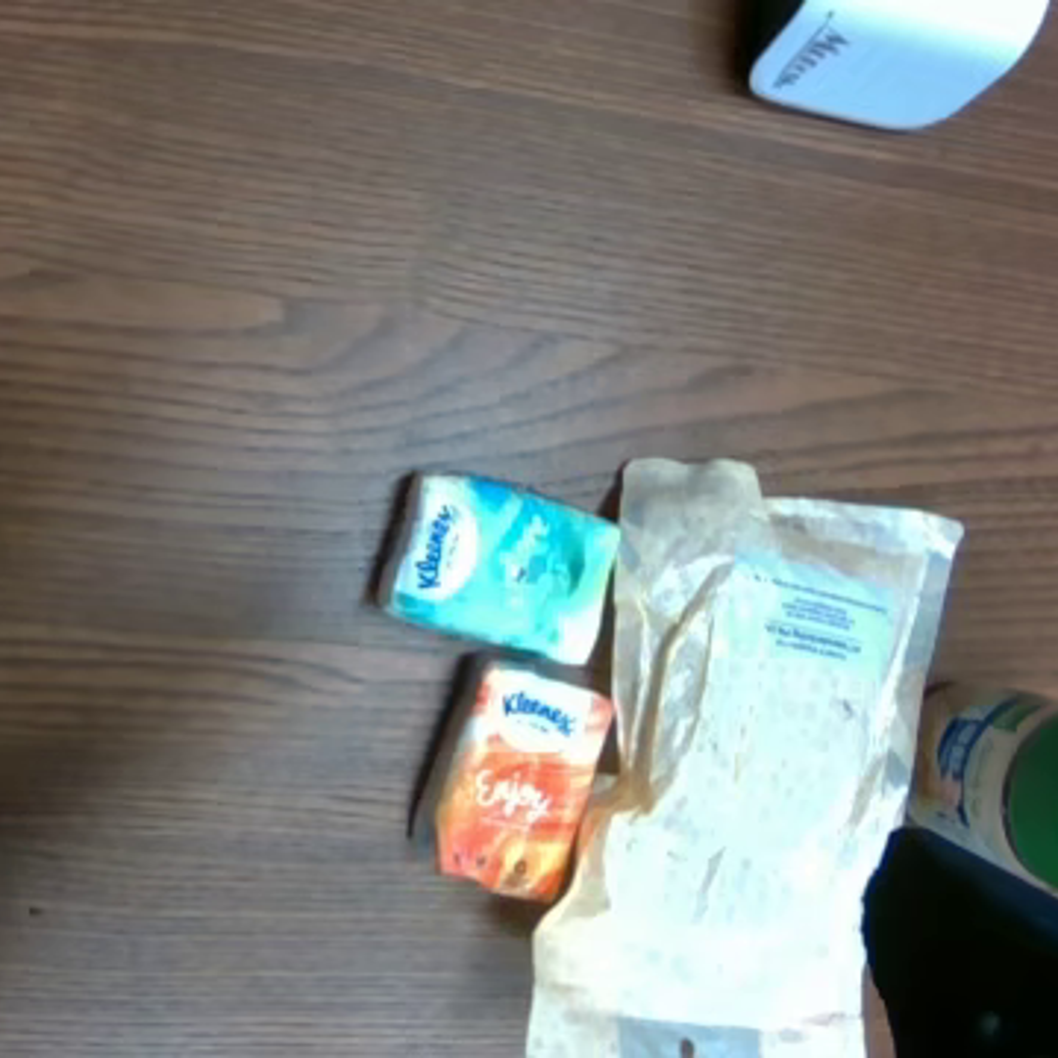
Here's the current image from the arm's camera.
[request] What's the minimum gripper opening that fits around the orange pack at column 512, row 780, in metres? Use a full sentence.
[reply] A grasp on the orange pack at column 512, row 780 requires a jaw opening of about 0.053m.
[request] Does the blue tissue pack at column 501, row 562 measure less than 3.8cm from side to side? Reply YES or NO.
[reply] NO
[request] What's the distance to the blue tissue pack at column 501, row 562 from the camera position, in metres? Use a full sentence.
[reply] Along the camera's viewing axis, the blue tissue pack at column 501, row 562 is 0.327m out.
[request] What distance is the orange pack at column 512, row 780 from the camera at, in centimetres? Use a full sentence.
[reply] From where the picture was taken, the orange pack at column 512, row 780 is about 33.2cm away.
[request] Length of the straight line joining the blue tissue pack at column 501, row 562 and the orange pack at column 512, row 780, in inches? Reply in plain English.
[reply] Straight-line distance, the blue tissue pack at column 501, row 562 to the orange pack at column 512, row 780: 3.0in.
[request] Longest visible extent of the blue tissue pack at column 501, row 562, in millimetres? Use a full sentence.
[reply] From one end to the other, the blue tissue pack at column 501, row 562 is roughly 75mm.
